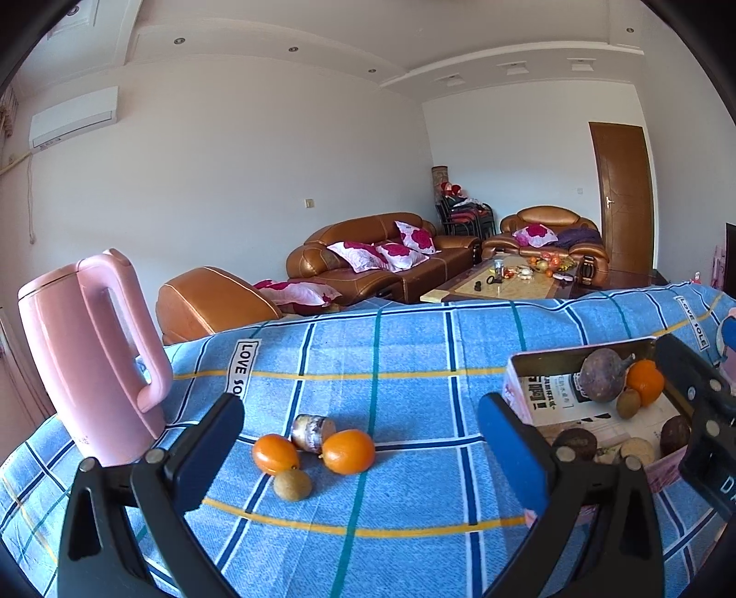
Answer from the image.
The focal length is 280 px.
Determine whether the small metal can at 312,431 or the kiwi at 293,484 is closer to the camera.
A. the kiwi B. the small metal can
A
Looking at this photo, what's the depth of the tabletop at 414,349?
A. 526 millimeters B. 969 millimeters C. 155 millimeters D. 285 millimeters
D
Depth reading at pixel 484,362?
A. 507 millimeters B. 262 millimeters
B
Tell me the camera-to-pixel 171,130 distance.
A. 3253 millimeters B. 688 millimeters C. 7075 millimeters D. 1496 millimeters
D
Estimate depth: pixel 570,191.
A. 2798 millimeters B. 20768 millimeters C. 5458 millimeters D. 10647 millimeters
A
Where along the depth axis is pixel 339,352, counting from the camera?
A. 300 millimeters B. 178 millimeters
A
